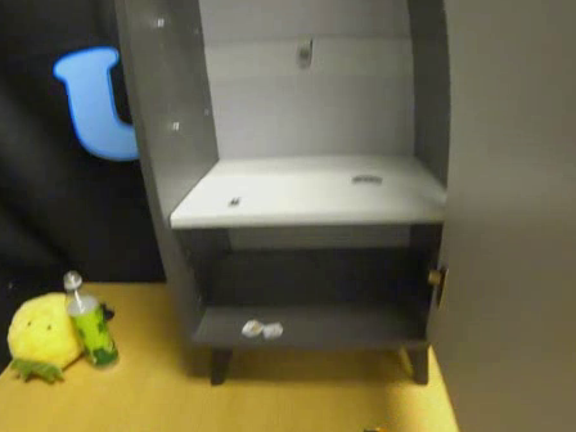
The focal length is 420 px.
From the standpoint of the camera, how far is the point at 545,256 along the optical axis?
0.26 m

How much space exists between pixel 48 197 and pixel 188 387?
0.57 meters

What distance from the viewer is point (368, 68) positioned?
0.67 meters

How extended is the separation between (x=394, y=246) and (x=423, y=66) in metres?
0.38

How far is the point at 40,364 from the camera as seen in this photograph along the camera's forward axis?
609 millimetres

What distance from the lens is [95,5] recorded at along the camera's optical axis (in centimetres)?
68.8

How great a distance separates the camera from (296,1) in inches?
24.70

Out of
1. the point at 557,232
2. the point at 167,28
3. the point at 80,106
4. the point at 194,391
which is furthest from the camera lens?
the point at 80,106

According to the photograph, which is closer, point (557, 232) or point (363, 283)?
point (557, 232)

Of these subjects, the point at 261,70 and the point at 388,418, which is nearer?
the point at 388,418

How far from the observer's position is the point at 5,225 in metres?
0.89

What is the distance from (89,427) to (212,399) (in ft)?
0.69

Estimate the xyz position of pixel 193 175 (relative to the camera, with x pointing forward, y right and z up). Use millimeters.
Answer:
(598, -135, 69)

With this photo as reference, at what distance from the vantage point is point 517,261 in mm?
306

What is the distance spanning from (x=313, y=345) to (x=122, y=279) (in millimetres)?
581

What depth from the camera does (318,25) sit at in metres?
0.64

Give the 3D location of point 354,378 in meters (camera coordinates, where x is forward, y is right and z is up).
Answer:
(0.617, 0.109, -0.292)
